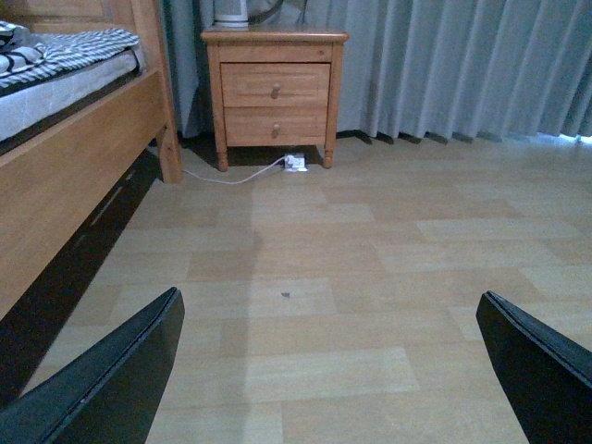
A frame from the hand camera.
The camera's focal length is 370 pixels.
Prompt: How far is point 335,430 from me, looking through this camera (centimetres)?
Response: 58.3

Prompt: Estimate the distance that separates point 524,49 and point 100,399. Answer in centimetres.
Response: 199.2

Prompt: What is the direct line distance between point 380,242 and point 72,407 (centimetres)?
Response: 102.3

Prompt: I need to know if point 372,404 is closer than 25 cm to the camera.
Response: no

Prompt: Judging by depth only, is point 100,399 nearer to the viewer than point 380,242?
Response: yes

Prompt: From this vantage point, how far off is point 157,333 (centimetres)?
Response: 8.4

